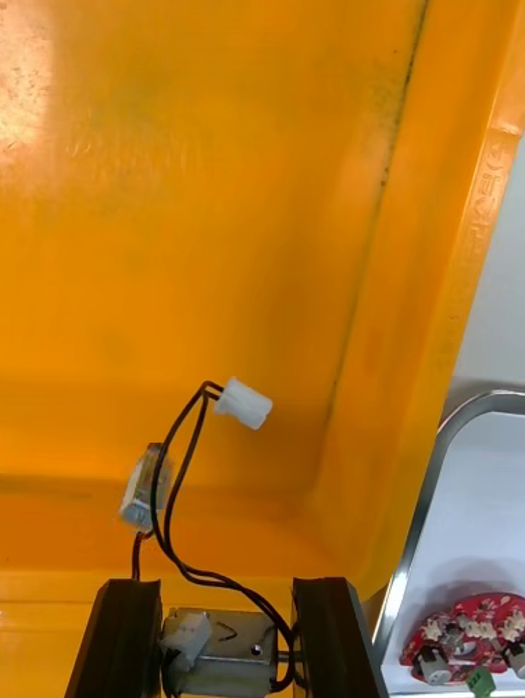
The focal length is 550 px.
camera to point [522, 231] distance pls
About 29.9 centimetres
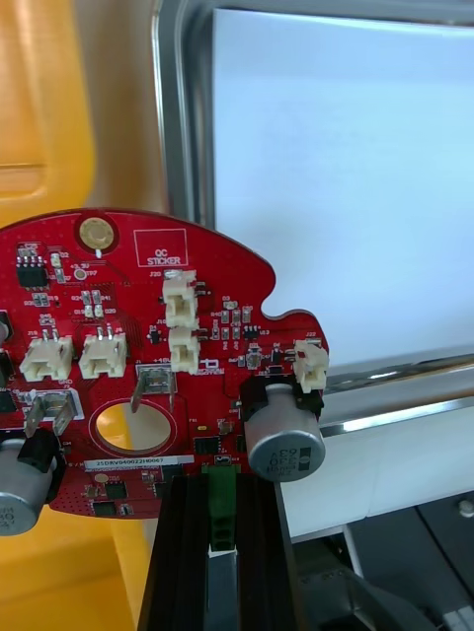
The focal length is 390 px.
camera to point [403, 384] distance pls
About 28.2 centimetres
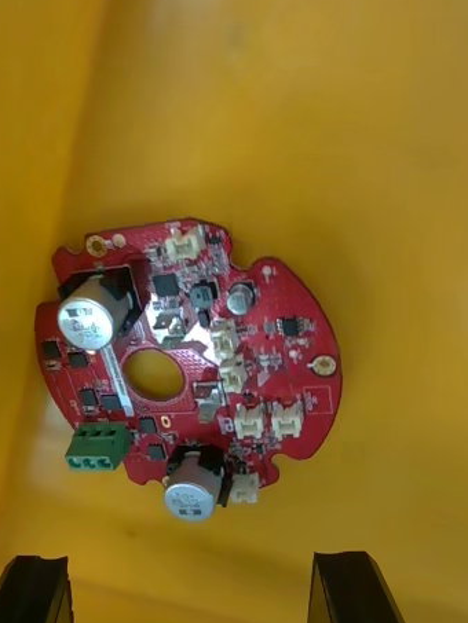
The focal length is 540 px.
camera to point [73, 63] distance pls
About 12.2 centimetres
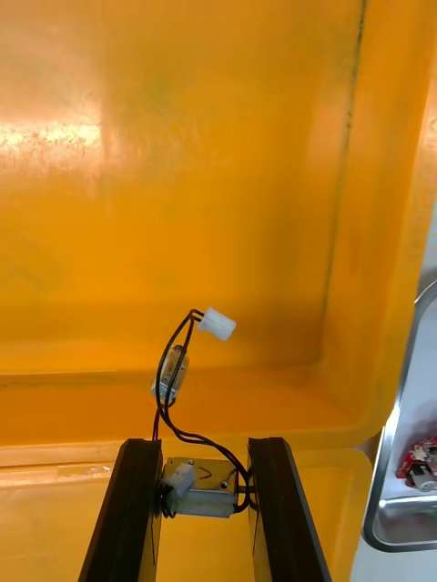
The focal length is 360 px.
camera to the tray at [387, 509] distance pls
About 32.2 centimetres
